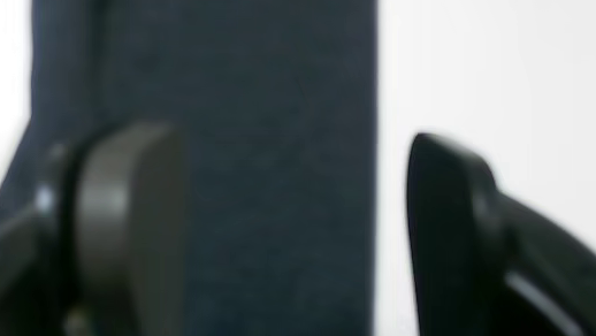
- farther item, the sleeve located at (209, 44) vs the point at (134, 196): the sleeve located at (209, 44)
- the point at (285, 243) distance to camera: 169 mm
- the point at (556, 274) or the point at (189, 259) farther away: the point at (189, 259)
